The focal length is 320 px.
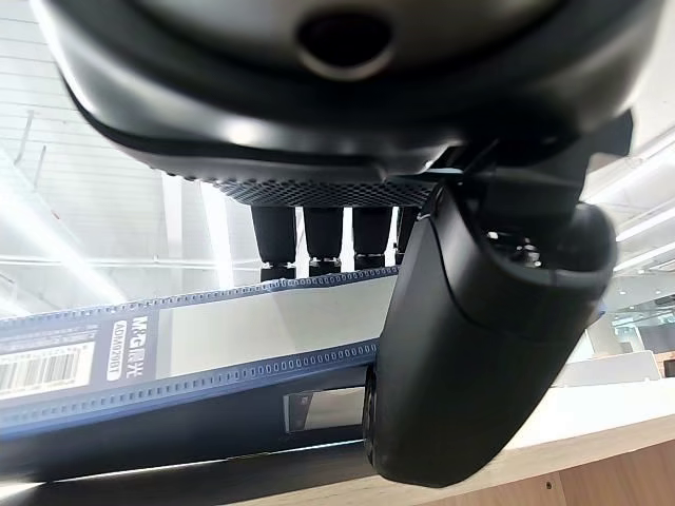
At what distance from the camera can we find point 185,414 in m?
0.11

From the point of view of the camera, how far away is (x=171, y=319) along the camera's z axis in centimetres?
12.0

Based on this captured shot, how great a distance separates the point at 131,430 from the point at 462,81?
0.443ft

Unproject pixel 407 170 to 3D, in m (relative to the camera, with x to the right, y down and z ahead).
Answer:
(0.011, -0.019, 0.064)

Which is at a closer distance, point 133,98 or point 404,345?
point 133,98

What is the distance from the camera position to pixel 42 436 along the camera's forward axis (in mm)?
101

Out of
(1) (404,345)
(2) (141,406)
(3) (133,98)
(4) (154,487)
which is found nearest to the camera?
(3) (133,98)

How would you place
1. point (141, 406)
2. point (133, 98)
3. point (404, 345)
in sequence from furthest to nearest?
point (141, 406) > point (404, 345) > point (133, 98)

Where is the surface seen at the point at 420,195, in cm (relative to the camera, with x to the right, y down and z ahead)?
(2.0, -2.1, 9.4)

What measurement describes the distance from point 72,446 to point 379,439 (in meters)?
0.10

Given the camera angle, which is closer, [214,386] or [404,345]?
[404,345]

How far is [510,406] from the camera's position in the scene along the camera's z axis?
72 mm

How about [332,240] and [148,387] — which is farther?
[332,240]

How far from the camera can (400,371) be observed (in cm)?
8.0

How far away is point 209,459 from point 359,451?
63 mm

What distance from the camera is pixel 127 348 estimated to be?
0.11 metres

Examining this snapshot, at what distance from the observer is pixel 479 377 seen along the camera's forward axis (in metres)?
0.07

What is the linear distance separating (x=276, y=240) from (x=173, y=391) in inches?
2.51

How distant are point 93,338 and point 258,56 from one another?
119 mm

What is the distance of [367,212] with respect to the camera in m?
0.12

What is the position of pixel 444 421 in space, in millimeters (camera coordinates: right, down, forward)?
(23, 39, 80)

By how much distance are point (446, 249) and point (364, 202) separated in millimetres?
53

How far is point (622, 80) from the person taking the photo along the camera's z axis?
0.05m
